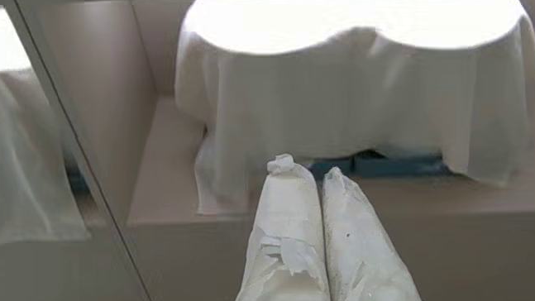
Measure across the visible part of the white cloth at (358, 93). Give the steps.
True span ≈ 55.6 cm
Endpoints: (178, 105), (527, 82)
Span in the image = √((527 − 178)² + (105 − 82)²) = 350 px
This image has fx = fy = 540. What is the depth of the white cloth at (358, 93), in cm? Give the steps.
Depth = focal length × true span / span in the image = 540 × 55.6 / 350 = 85.8 cm
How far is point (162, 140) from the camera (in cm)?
102.3
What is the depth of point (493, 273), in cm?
99.8
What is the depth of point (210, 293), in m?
1.06
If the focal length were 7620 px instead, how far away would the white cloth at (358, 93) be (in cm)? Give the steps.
Depth = focal length × true span / span in the image = 7620 × 55.6 / 350 = 1210.5 cm
